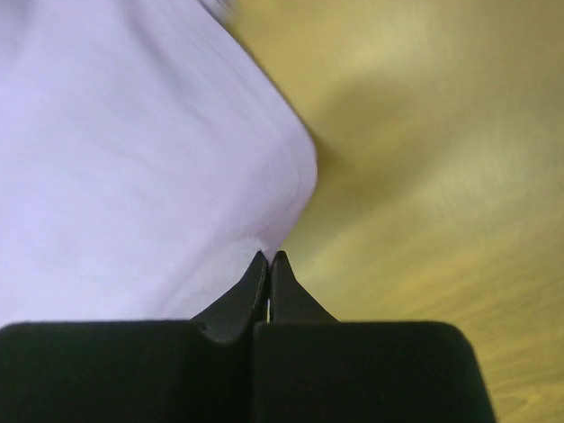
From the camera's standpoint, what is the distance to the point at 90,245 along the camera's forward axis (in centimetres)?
25.0

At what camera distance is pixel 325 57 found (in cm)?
17.9

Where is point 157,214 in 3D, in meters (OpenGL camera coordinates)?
(-0.081, -0.002, -0.230)

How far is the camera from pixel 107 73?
0.674ft

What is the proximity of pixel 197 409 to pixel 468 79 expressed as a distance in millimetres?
184

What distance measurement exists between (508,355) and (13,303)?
0.366 metres

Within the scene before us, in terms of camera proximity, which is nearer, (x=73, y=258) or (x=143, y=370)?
(x=143, y=370)

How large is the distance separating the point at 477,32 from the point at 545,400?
223 mm

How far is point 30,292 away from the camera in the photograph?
27.8 cm

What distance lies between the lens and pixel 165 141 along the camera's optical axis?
0.212 metres

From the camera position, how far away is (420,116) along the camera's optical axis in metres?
0.178

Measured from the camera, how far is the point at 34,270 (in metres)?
0.269

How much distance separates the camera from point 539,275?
19.3 centimetres

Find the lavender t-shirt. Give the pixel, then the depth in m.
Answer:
(121, 175), 0.226 m

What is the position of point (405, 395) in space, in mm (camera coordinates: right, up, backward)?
(10, -15, -29)

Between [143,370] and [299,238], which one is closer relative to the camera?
[143,370]

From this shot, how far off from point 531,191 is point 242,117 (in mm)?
158

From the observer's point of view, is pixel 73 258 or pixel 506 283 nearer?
pixel 506 283
